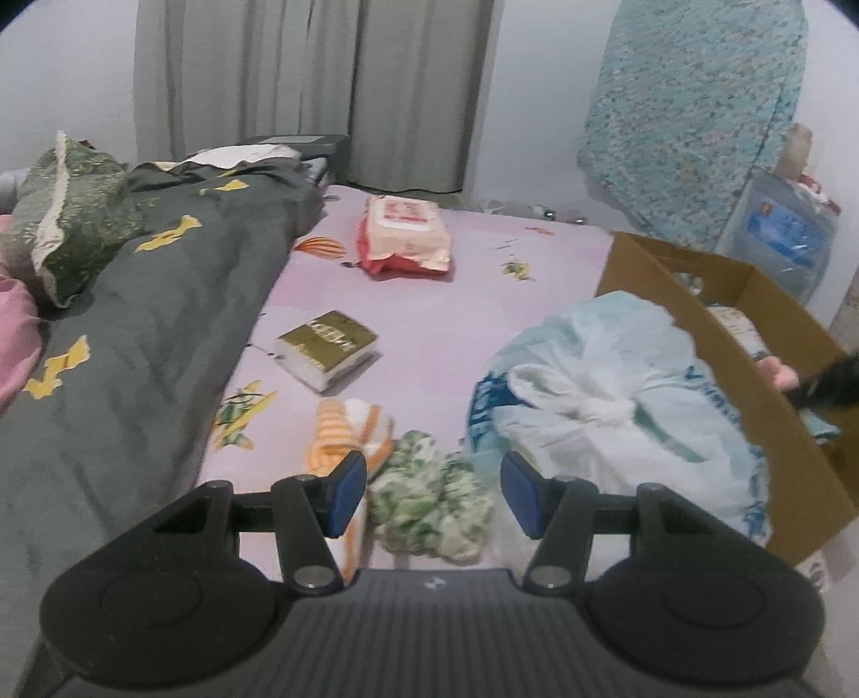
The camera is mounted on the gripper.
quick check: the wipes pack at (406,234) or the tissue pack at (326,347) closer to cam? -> the tissue pack
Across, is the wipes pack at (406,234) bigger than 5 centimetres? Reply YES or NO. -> YES
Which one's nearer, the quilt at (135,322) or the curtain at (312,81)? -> the quilt
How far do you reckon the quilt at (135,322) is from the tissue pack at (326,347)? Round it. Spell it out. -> seventeen centimetres
